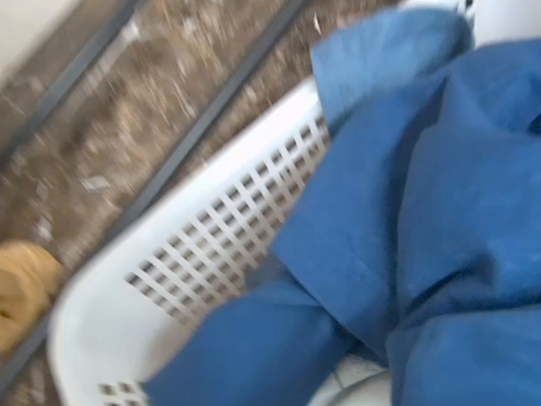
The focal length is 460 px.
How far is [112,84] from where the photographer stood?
45.1cm

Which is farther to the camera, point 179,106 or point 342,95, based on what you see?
point 179,106

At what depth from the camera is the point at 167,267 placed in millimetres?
263

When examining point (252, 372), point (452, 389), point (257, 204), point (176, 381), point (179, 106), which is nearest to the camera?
point (452, 389)

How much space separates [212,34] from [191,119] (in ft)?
0.290

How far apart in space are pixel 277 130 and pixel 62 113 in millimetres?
295

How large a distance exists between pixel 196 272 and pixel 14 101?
13.25 inches

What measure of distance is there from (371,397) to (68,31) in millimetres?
480

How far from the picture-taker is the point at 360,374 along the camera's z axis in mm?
191

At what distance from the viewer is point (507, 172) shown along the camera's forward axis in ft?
0.491

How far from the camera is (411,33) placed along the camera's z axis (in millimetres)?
249

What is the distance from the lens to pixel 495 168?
0.498 ft

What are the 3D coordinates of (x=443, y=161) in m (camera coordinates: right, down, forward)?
(0.059, -0.013, 0.163)

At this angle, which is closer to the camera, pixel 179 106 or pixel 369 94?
pixel 369 94

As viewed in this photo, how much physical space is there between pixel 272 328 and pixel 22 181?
0.345 meters

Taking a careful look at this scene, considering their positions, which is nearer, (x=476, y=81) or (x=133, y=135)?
(x=476, y=81)

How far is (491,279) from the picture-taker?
14.7 centimetres

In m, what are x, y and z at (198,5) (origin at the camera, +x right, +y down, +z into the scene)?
(-0.073, -0.182, 0.461)

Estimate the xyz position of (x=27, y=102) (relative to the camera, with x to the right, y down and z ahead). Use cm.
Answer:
(-25.6, -9.9, 47.5)

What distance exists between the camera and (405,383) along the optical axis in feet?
0.475

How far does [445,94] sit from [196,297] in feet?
0.601

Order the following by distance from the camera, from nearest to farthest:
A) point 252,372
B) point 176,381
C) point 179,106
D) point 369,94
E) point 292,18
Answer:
1. point 252,372
2. point 176,381
3. point 369,94
4. point 292,18
5. point 179,106

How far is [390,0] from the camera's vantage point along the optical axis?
1.316 ft
